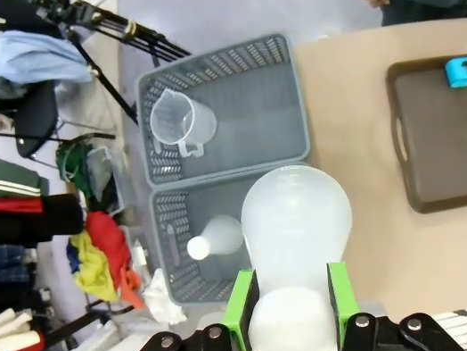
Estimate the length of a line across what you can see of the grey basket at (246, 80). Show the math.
Physical span ≈ 31.8 cm
Edge pixels: (140, 130), (300, 95)
Apparent span = sqrt((300 - 140)^2 + (130 - 95)^2) = 164 px
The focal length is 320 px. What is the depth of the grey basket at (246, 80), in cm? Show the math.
Distance = focal length * physical span / apparent span = 320 * 31.8 / 164 = 62.0 cm
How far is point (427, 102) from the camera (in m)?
0.550
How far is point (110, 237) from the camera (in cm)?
157.5
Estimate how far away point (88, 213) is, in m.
1.647
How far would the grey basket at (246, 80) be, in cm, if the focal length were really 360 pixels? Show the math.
Distance = focal length * physical span / apparent span = 360 * 31.8 / 164 = 69.8 cm
